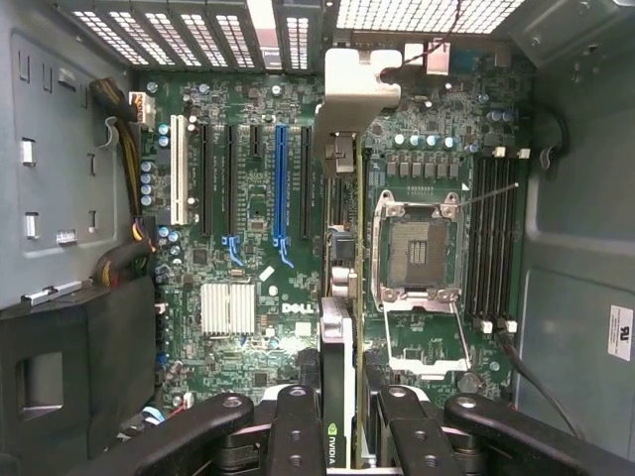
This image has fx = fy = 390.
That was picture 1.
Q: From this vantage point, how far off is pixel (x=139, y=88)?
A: 31.3 cm
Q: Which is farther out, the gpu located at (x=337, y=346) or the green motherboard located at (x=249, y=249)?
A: the green motherboard
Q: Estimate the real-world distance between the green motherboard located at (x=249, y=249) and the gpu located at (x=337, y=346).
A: 20.3 cm
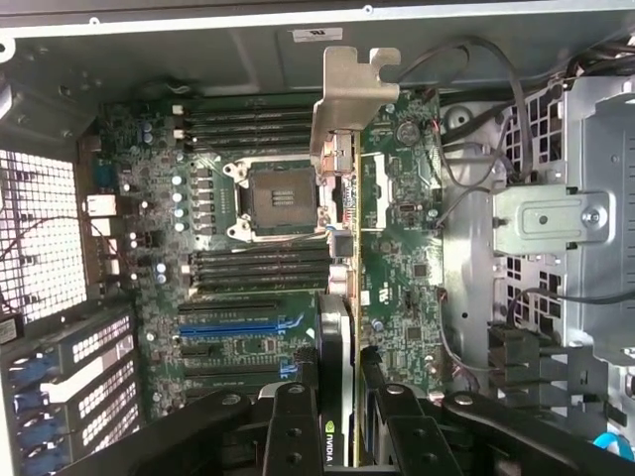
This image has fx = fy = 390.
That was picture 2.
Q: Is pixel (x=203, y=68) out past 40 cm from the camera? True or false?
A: false
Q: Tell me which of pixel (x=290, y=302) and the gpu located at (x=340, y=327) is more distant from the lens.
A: pixel (x=290, y=302)
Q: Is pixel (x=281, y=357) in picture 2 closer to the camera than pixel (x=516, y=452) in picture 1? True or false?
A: false
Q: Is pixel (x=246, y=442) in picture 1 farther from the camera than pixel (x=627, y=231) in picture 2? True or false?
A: false
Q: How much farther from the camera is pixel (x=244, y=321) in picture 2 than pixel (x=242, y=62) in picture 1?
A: 6.8 cm
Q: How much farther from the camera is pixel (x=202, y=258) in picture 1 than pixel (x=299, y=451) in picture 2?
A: 25.0 cm
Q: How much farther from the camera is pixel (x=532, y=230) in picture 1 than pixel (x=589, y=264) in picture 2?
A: 4.2 cm
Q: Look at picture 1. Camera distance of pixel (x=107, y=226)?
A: 28.4 cm
